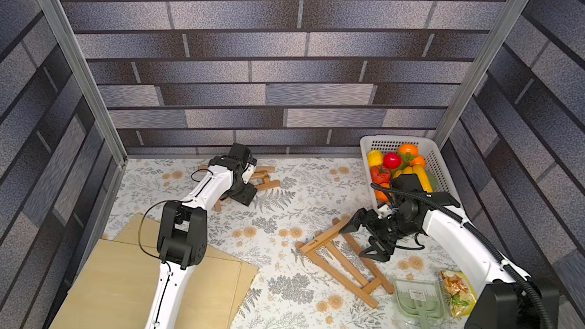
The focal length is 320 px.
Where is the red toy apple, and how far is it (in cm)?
(392, 160), 109.0 cm
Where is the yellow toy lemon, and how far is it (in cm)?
(374, 158), 114.0 cm
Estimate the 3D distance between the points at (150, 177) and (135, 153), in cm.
16.2
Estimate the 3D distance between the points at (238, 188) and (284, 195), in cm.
21.9
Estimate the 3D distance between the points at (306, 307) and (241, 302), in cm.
17.9
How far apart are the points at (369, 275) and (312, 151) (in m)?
0.54
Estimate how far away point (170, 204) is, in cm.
68.0
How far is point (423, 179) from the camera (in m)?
1.00
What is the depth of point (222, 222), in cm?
104.8
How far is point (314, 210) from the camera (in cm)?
108.4
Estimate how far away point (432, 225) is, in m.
0.60
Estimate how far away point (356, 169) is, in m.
1.20
